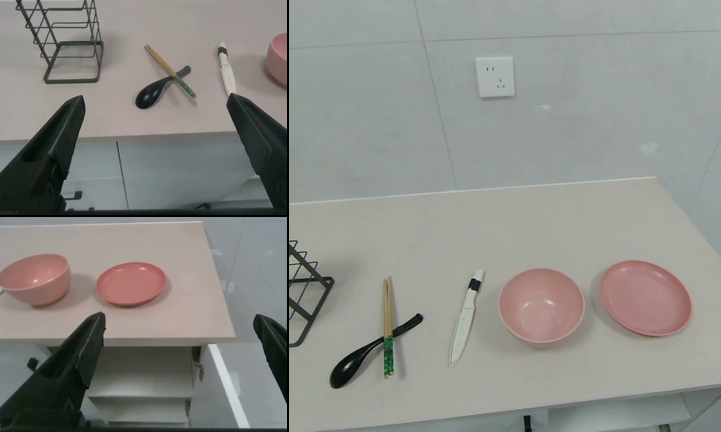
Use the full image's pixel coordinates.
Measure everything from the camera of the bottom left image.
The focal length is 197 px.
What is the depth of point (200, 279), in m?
0.497
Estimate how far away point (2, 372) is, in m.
0.558
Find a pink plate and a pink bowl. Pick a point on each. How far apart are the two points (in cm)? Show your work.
Pink plate: at (131, 283), depth: about 49.4 cm
Pink bowl: at (35, 278), depth: about 48.5 cm
Gap in the image plane: about 23.9 cm
Depth gap = 49.4 - 48.5 = 0.9 cm
Straight-line distance = sqrt(gap in the image plane^2 + depth gap^2) = sqrt(23.9^2 + 0.9^2) = 23.9 cm
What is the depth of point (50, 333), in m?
0.388
